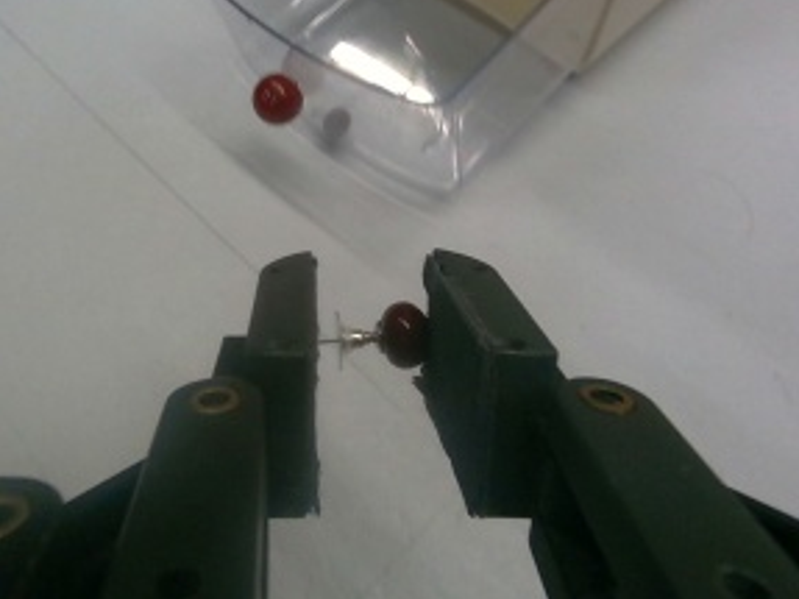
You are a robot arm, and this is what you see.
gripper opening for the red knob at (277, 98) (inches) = 0.6
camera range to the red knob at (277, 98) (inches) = 7.8
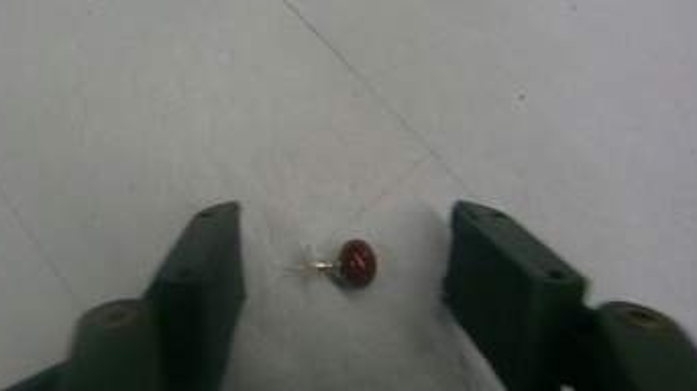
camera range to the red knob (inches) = 3.9
